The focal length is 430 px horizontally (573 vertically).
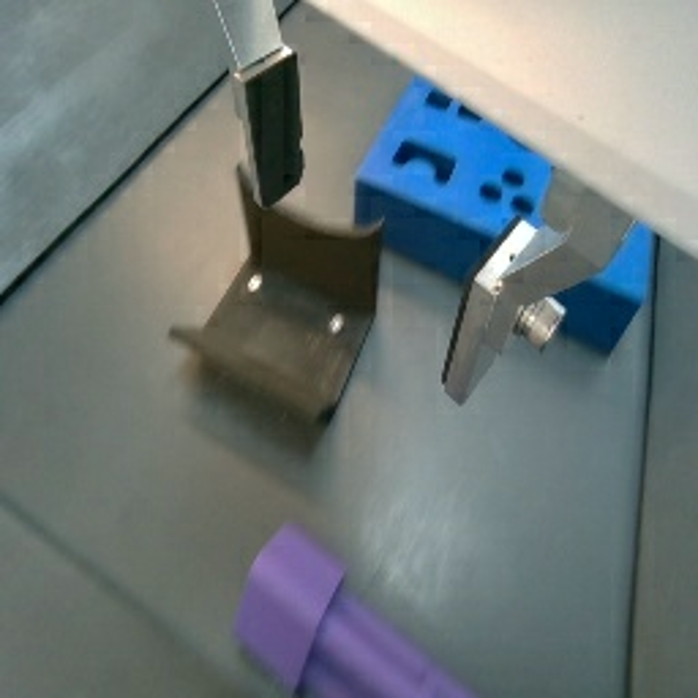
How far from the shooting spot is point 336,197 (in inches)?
16.61

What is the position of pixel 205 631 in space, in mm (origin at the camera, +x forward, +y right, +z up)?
(247, -79, -124)

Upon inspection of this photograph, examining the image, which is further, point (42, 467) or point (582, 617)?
point (42, 467)

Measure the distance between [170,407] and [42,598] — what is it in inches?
4.54

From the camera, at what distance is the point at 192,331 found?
0.313 m

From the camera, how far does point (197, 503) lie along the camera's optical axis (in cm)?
28.2

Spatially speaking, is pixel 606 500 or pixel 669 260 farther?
pixel 669 260

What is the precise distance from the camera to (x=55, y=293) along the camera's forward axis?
1.200 feet

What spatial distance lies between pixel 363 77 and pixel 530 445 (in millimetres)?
392

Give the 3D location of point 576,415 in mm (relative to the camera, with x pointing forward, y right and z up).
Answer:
(311, 173, -37)

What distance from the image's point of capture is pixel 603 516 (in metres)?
0.277

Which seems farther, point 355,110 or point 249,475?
point 355,110

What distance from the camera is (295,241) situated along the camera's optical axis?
338mm

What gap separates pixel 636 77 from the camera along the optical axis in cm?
6.2

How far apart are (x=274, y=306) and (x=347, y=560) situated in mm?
161

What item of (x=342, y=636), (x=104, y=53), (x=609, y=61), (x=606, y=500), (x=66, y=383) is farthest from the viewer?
(x=104, y=53)

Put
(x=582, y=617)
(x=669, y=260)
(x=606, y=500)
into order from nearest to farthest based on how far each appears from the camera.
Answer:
(x=582, y=617) < (x=606, y=500) < (x=669, y=260)

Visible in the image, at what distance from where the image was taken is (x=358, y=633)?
0.211 metres

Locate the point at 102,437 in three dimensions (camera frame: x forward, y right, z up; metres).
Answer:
(0.304, -0.172, -0.048)

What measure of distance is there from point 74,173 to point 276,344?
0.248 meters

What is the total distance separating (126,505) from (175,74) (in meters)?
0.371

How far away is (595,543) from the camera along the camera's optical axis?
10.60 inches

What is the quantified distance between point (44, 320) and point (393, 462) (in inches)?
11.77
